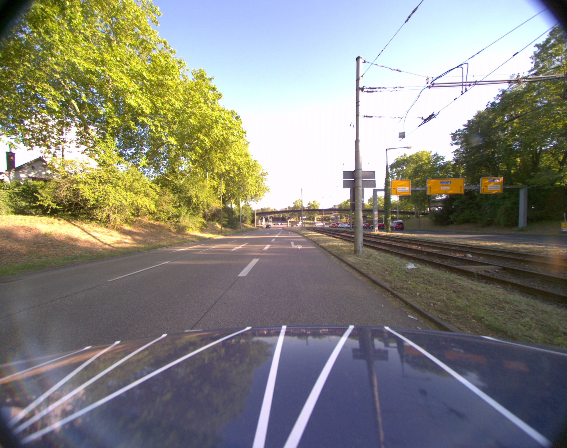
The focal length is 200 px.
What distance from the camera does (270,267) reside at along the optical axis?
7.56 meters

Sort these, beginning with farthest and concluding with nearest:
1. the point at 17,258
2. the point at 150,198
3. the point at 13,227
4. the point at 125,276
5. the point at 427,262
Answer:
the point at 150,198
the point at 13,227
the point at 17,258
the point at 427,262
the point at 125,276

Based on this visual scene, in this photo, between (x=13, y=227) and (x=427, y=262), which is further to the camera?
(x=13, y=227)

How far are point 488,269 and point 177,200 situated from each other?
2765cm

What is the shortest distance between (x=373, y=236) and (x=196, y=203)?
21.5m

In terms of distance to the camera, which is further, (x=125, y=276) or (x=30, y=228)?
(x=30, y=228)

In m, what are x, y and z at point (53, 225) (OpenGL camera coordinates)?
(-14.86, 0.06, -12.80)

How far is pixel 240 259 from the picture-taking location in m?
9.58

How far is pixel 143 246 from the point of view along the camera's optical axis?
569 inches

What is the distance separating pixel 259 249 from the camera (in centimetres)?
1309

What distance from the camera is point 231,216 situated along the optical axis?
4357cm

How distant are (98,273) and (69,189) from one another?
13602 millimetres

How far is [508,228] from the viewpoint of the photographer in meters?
27.7

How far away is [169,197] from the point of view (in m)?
25.3

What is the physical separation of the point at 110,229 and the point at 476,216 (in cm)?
4894

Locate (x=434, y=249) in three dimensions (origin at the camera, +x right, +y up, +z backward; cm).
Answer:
(853, -130, -1131)

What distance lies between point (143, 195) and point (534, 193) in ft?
150

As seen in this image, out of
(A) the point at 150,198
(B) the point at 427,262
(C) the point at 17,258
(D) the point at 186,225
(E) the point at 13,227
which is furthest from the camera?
(D) the point at 186,225

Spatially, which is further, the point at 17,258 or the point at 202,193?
the point at 202,193

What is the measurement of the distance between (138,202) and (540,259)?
22486mm

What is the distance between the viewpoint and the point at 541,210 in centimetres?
2490

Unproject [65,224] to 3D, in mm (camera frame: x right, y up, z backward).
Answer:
(-15231, 154, -13849)

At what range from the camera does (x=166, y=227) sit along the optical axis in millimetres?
22877
